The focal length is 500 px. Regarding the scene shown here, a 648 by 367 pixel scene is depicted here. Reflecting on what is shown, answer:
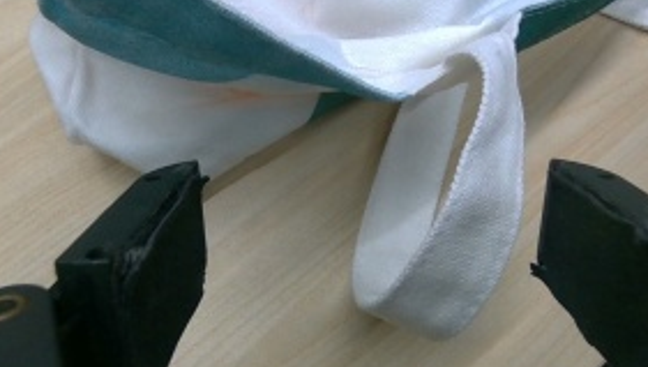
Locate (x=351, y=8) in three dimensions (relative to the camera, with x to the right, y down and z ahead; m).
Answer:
(0.009, -0.057, 0.158)

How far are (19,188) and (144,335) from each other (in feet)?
0.45

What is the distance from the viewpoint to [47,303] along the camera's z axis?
6.7 centimetres

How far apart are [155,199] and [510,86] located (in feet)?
0.29

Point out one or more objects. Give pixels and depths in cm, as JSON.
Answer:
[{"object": "tote strap", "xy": [457, 213], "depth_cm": 11.6}]

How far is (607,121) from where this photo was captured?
185mm

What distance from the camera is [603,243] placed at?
3.12 inches

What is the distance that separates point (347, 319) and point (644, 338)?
0.335 ft

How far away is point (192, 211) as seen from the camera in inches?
3.72

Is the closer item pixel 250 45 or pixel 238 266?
pixel 250 45

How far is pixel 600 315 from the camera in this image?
8.1cm

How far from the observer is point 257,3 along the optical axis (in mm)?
154

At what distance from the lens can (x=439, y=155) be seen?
0.18 meters

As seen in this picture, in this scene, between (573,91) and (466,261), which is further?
(573,91)

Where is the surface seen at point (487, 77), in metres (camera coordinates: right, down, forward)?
(0.039, -0.025, 0.117)

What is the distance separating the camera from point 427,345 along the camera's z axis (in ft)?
0.53

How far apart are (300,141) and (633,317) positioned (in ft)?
0.42

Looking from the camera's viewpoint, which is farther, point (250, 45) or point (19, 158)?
point (19, 158)
